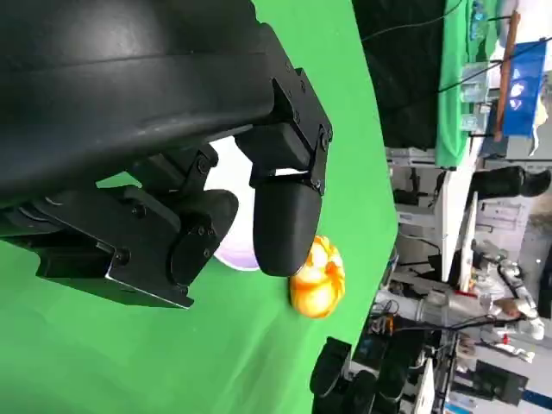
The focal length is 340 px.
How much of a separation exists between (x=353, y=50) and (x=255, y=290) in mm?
382

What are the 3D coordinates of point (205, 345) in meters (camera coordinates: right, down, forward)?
(-0.069, 0.126, 0.310)

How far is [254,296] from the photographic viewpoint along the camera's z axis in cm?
36.6

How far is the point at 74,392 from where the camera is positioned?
214mm

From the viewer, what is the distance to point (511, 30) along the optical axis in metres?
0.979

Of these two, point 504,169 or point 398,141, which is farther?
point 504,169

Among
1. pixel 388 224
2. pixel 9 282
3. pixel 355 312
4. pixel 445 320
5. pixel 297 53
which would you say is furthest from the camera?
pixel 445 320

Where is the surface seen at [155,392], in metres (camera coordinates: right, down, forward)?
(-0.099, 0.147, 0.268)

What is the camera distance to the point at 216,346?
32.3 centimetres

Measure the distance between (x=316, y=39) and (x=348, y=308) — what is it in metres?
0.439

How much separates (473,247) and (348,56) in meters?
2.667

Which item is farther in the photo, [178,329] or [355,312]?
[355,312]

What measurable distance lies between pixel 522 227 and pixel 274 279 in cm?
737.9

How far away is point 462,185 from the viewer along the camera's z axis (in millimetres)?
1388

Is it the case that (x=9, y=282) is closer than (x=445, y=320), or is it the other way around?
(x=9, y=282)

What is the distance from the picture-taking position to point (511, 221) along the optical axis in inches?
251.42

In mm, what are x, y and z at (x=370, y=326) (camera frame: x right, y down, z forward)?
(779, 1029, 2939)

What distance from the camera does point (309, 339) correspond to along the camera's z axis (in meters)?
0.490

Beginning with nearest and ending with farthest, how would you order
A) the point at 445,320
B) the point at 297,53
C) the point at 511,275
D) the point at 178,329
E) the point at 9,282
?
the point at 9,282 → the point at 178,329 → the point at 297,53 → the point at 511,275 → the point at 445,320

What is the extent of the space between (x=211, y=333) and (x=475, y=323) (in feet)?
8.866

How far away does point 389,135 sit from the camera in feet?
3.345

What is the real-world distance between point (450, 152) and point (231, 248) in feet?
2.806

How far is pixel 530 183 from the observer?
99.48 inches
